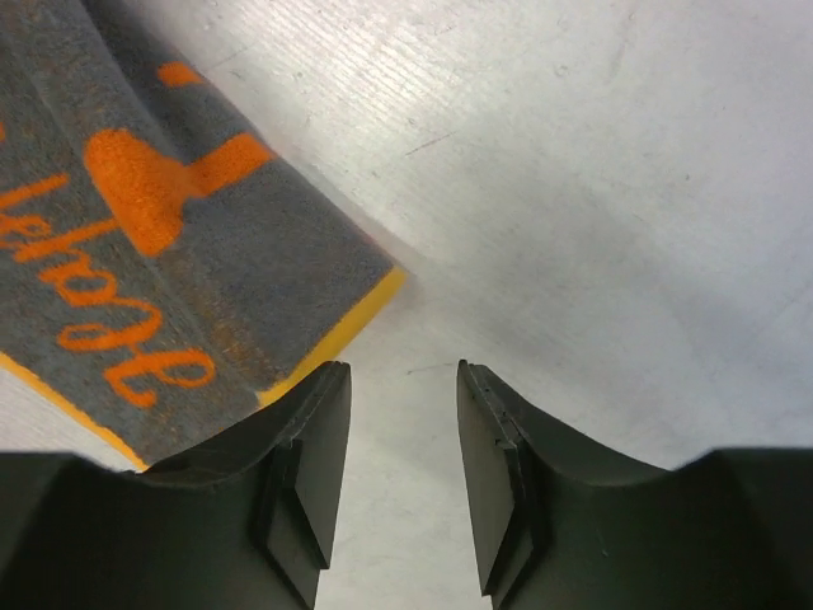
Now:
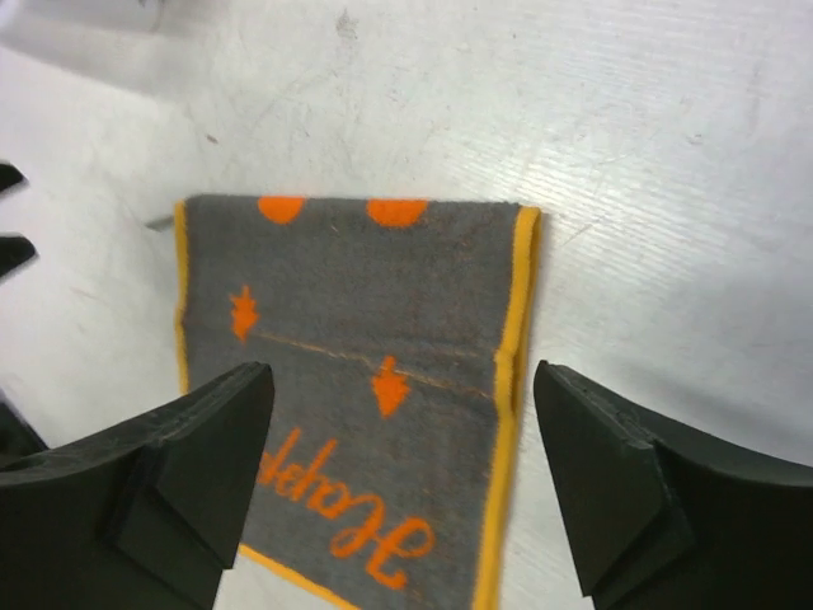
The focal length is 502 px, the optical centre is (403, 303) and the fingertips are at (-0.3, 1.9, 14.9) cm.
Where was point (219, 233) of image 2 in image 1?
out of view
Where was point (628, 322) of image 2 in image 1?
[456, 249]
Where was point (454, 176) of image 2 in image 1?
[279, 30]
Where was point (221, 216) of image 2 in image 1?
out of view
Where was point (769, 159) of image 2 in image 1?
[616, 113]
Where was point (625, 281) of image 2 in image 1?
[462, 208]
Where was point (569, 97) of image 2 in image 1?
out of view
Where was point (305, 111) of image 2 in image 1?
out of view
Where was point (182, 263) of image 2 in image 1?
out of view
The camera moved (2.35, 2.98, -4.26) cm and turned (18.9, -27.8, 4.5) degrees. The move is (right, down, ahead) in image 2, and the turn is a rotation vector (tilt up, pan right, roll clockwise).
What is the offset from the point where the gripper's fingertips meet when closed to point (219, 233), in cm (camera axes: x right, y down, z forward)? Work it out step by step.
Match in image 1: out of view, so can't triangulate
Depth ≈ 34.5 cm
Right of the camera ≈ -12.8 cm
Down from the camera ≈ -4.8 cm
Offset = (right, down, depth) − fingertips = (-12.8, -4.8, 34.5) − (-0.3, 1.9, 14.9) = (-12.5, -6.7, 19.6) cm
Between the fingers? no
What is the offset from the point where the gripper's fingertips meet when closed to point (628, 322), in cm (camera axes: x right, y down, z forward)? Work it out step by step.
Match in image 1: (456, 249)
Lens distortion: small
Without the rotation = (456, 249) rotated by (-18.9, 27.8, -4.5) degrees = (747, 410)
Shift in x = 747 − 628 = 119 px
Pixels from centre = 747 − 403 = 344 px
Depth = (focal length × move right − pixels from centre × move ahead) ÷ shift = (502 × 2.35 − 344 × (-4.26)) ÷ 119 = (1179.7 − (-1465.44)) ÷ 119 = 2645.14 ÷ 119 = 22.2 cm
Right of the camera = (x − centre x) × depth ÷ focal length = (628 − 403) × 22.2 ÷ 502 = 10.0 cm
Down from the camera = (y − centre y) × depth ÷ focal length = (322 − 303) × 22.2 ÷ 502 = 0.8 cm
Offset = (right, down, depth) − fingertips = (10.0, 0.8, 22.2) − (-0.3, 1.9, 14.9) = (10.3, -1.1, 7.3) cm
Between the fingers? no
